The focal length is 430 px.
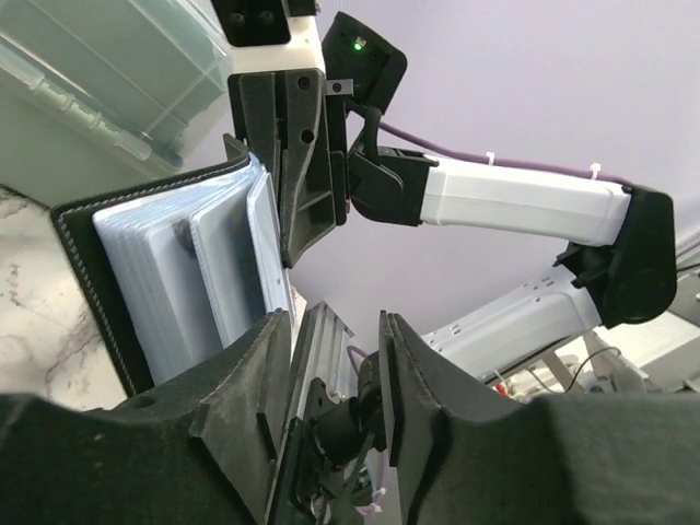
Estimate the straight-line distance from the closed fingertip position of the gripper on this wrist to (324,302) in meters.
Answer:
0.639

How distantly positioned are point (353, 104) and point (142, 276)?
232 mm

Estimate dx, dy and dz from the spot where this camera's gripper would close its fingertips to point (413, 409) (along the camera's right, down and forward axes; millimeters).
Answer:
(17, 6, -73)

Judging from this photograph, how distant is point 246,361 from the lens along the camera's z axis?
3.81 inches

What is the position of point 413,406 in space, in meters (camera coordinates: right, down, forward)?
(0.011, 0.025, 0.077)

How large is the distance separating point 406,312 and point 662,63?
53.9 centimetres

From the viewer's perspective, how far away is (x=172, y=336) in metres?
0.172

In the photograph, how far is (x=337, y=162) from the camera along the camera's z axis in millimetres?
285

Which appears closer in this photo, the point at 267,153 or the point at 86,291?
the point at 86,291

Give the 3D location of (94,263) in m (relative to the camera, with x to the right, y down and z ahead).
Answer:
(-0.098, -0.002, 0.161)

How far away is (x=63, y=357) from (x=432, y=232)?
0.554m

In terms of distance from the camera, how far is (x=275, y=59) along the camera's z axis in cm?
26.2

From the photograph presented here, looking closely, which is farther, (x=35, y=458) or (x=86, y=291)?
(x=86, y=291)

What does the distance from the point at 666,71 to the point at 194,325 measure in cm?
73.8

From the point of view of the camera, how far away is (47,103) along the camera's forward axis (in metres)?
0.290

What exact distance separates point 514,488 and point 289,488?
1.428 ft

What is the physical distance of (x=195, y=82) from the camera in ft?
1.088

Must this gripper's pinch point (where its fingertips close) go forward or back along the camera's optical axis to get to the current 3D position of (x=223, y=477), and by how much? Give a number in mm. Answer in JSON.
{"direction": "back", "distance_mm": 76}

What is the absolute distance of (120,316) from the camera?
0.564ft

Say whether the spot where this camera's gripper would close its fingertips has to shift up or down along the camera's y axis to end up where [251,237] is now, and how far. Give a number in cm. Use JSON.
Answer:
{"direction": "up", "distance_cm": 3.2}

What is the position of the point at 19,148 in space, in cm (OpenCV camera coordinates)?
(-25.5, -9.1, 32.2)

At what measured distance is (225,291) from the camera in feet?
0.566

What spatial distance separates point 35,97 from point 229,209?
219mm

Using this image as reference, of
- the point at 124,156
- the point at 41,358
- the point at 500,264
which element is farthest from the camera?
the point at 500,264

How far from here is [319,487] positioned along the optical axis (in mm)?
452

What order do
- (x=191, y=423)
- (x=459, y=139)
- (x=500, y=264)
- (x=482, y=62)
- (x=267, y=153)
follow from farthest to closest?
(x=500, y=264)
(x=459, y=139)
(x=482, y=62)
(x=267, y=153)
(x=191, y=423)

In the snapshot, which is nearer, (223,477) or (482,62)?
(223,477)
